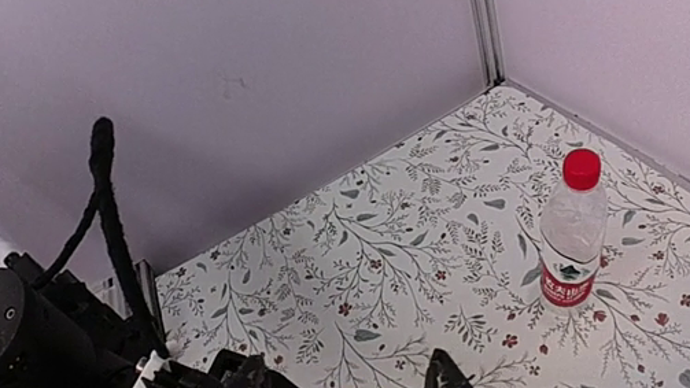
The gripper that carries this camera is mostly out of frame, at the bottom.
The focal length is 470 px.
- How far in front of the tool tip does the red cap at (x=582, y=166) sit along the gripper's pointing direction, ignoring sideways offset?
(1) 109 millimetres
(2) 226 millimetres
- 2
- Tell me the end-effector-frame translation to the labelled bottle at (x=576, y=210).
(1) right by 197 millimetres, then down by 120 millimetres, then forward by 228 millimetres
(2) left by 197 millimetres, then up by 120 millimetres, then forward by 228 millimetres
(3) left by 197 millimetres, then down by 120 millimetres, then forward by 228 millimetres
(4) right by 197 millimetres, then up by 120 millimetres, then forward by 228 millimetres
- 1
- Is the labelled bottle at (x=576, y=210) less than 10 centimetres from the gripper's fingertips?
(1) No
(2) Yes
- 1
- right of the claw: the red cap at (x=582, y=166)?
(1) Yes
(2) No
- 1
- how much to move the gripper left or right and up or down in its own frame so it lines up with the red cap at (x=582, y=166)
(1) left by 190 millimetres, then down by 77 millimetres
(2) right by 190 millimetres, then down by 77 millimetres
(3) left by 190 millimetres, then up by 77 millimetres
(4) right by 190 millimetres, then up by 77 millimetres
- 2
